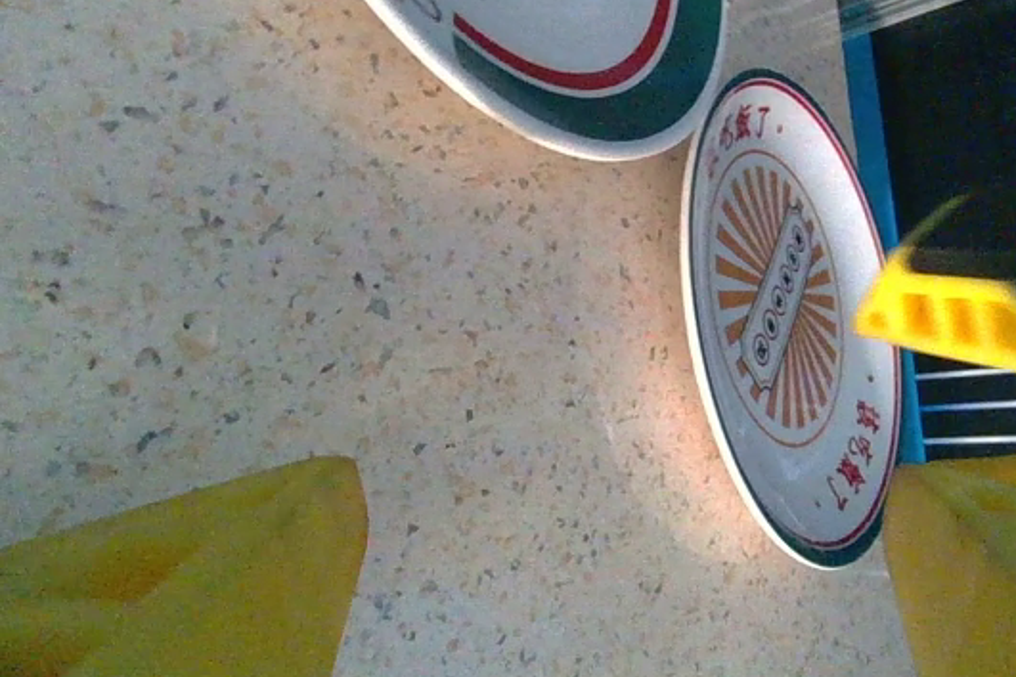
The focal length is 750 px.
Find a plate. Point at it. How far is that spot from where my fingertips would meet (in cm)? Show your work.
Where the fingertips would meet: at (622, 503), depth ≈ 9.3 cm
Plate: at (779, 245), depth ≈ 28.9 cm
Forward = object depth − fingertip depth = 28.9 − 9.3 = 19.6 cm
Right of the fingertips ≈ 6.4 cm
Down from the fingertips ≈ -2.8 cm
Distance = √(forward² + right² + down²) = √(19.6² + 6.4² + (-2.8)²) = 20.8 cm
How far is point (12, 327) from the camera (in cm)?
10.3
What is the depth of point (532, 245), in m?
0.19
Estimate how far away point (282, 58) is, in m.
0.14
